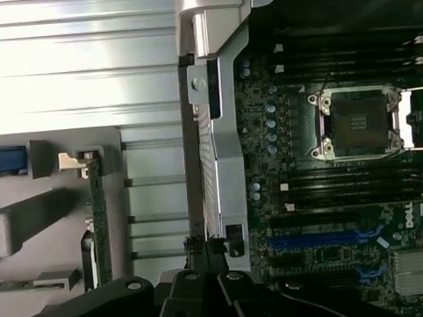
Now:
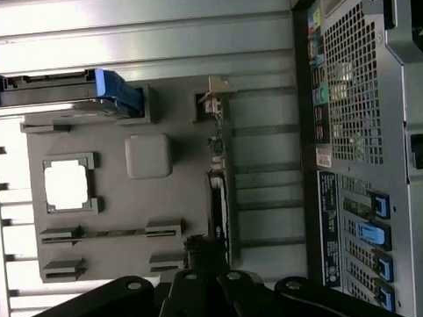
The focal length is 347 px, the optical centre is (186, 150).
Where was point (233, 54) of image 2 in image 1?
[124, 106]
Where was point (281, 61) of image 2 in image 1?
[174, 113]
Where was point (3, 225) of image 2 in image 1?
out of view
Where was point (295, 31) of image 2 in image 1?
[182, 86]
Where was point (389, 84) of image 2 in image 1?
[214, 172]
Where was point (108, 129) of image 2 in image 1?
[1, 181]
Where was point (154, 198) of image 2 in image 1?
[48, 248]
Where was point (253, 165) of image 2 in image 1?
[146, 215]
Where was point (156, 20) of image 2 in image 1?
[49, 72]
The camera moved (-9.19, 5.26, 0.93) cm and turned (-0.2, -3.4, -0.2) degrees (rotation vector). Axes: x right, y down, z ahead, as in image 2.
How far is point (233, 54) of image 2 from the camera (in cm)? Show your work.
Match in image 1: (124, 106)
Lens distortion: small
Without the rotation = (124, 106) rotated by (0.2, 3.4, 0.2) degrees = (145, 105)
Shift in x = 145 - 233 = -88 px
Pixels from centre = 145 - 186 = -41 px
Depth = (focal length * move right - pixels from centre * move ahead) / shift = (347 * (-9.19) - (-41) * 0.93) / (-88) = (-3188.93 - (-38.13)) / (-88) = -3150.8 / (-88) = 35.8 cm
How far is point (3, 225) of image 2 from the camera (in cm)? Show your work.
Match in image 1: out of view, so can't triangulate
Depth by eye: about 38.4 cm
